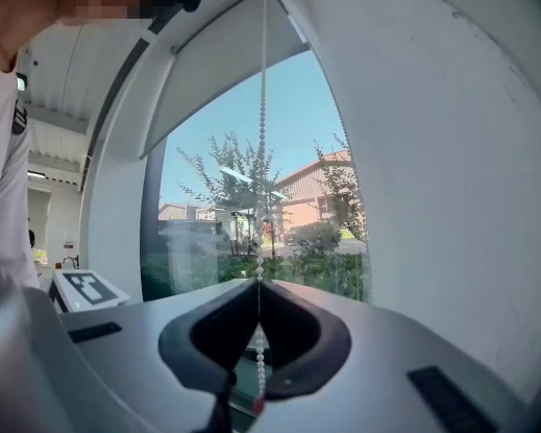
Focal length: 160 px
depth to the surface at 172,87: 49.9 centimeters
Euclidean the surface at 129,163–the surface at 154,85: 50.5 centimeters
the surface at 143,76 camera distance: 49.4 centimeters
